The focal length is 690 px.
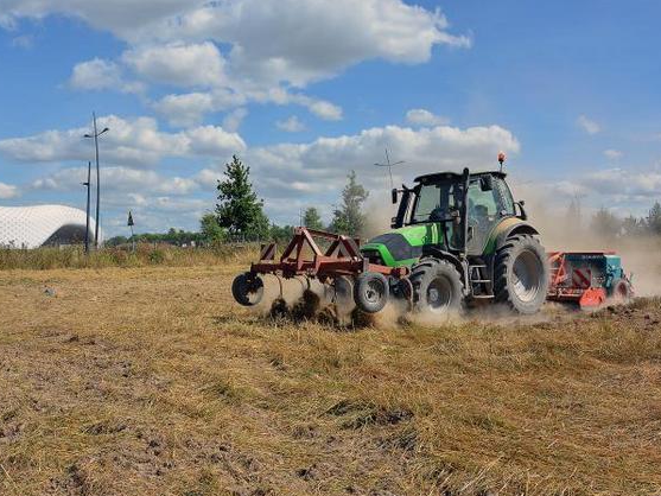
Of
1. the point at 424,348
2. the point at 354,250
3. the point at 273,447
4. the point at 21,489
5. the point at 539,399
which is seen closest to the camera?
the point at 21,489

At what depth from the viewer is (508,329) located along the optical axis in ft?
29.0

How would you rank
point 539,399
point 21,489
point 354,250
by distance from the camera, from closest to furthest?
point 21,489
point 539,399
point 354,250

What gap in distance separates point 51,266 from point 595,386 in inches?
976

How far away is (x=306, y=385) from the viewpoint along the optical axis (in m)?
5.71

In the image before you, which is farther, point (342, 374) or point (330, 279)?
point (330, 279)

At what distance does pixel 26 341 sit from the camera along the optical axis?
7961 millimetres

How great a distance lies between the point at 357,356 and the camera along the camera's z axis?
6866 millimetres

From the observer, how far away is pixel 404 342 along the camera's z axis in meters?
7.92

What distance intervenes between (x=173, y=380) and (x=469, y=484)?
10.1ft

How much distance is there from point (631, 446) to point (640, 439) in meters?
0.19

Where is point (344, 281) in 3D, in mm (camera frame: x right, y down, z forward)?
(185, 446, 9111)

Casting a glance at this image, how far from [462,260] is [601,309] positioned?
2.73m

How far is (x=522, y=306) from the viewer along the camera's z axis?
10.4m

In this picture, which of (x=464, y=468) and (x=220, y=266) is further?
(x=220, y=266)

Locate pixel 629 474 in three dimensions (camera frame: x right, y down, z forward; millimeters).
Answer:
(1588, 1203, 3750)

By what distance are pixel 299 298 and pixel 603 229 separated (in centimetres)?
1130

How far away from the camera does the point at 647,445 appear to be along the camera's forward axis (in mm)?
4258

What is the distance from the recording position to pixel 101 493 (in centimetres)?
335

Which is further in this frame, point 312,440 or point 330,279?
point 330,279

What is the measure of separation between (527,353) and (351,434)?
10.8ft

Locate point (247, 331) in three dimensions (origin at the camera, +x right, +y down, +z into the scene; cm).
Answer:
(-104, 105, 859)

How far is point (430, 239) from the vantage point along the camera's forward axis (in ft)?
33.2
